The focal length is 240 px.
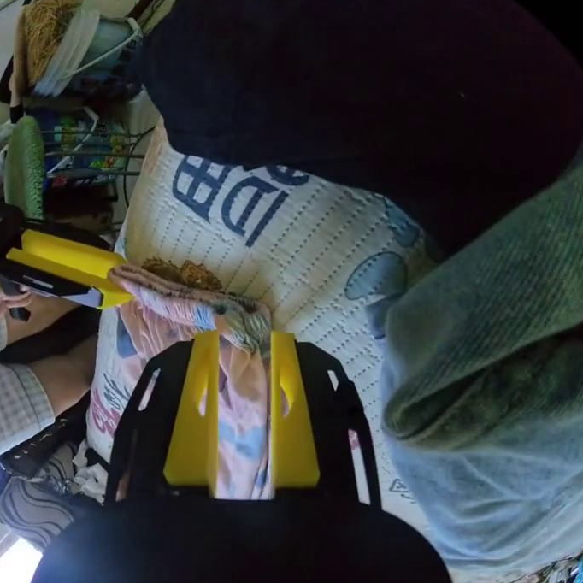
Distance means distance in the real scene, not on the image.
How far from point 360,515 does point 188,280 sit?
158 millimetres

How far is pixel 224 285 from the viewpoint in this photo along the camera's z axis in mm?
153

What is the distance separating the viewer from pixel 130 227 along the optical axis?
166 millimetres

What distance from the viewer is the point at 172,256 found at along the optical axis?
6.26 inches

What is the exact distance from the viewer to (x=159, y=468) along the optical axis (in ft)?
0.156

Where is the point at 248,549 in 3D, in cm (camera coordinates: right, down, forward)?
(-0.6, 5.1, 3.0)

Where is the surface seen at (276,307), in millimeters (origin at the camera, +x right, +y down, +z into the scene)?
(-9, 10, 149)

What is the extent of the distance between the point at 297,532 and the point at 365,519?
17mm

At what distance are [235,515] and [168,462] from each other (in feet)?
0.087

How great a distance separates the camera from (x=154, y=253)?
0.161m

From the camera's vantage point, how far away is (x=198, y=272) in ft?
0.506

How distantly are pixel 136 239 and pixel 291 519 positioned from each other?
0.657 feet

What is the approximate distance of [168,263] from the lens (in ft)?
0.521

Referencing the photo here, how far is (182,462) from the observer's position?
0.167 ft

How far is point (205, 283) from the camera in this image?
15.4 cm

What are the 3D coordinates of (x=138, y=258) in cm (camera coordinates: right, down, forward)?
(-11.8, -3.1, 16.6)
